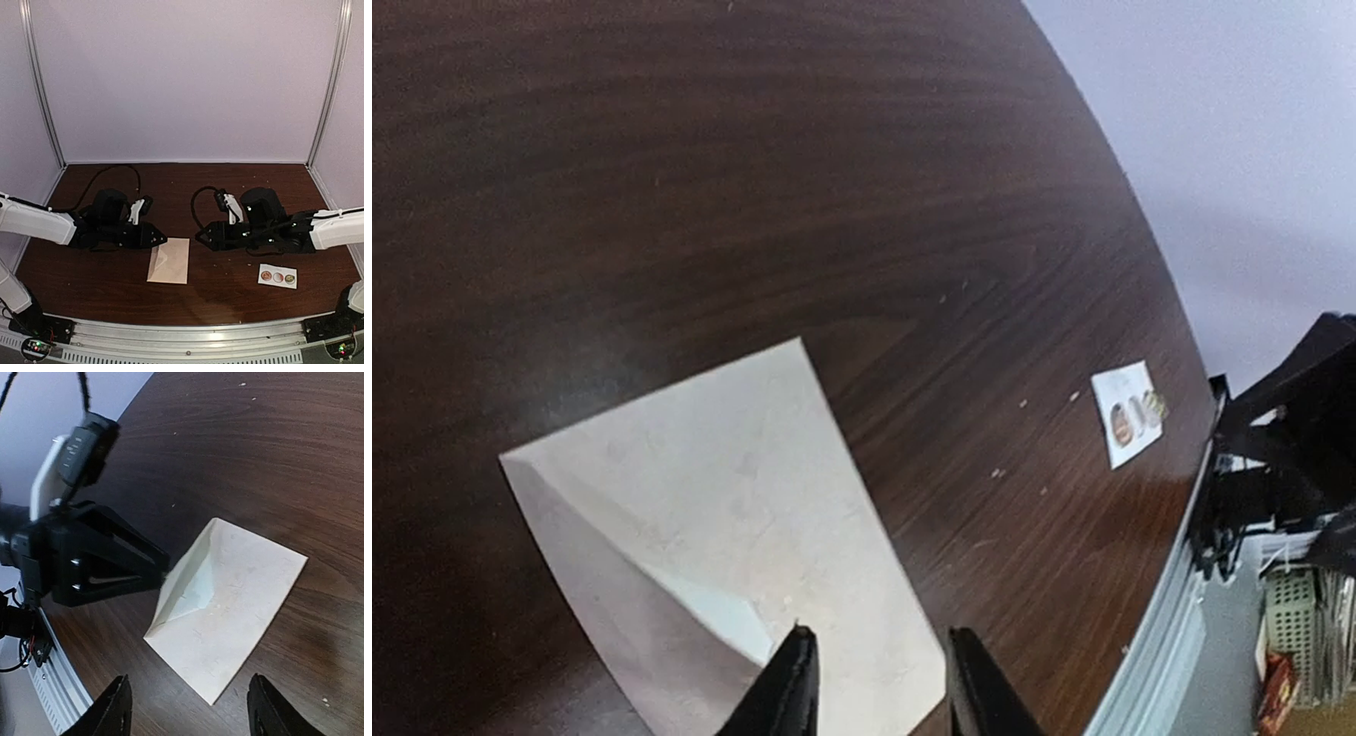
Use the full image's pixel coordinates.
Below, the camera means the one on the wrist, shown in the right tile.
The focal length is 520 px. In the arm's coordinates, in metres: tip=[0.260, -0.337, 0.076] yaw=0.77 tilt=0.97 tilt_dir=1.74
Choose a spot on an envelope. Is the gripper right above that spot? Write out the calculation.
Envelope: at (725, 522)
Spot straight below the gripper: (729, 608)
Offset right in the image ≈ -0.003 m
Offset up in the image ≈ 0.028 m
Image right, in the arm's axes = (cos(yaw), sin(yaw)) = (cos(0.77), sin(0.77)) = (0.718, 0.696)
Image up, in the arm's axes = (-sin(yaw), cos(yaw)) = (-0.696, 0.718)
Move = offset right * image right + offset up * image up = -0.003 * (0.718, 0.696) + 0.028 * (-0.696, 0.718) = (-0.022, 0.018) m
New position = tip + move = (0.260, -0.337) + (-0.022, 0.018) = (0.238, -0.319) m
Distance to move = sqrt((-0.022)^2 + 0.018^2) = 0.028 m
Lined up (within 0.02 m)? 0.028 >= 0.02, so no
